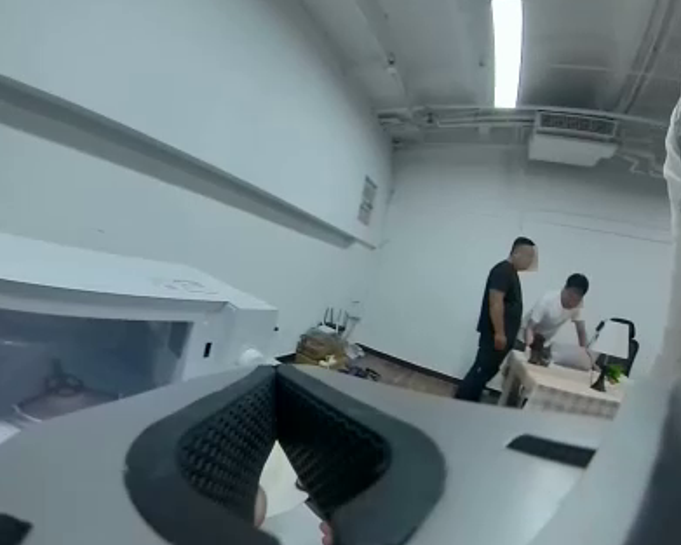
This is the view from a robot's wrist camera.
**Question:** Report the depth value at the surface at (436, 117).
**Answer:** 2.76m.

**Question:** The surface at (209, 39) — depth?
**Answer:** 0.99m.

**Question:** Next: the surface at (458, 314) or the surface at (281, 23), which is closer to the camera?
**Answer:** The surface at (281, 23).

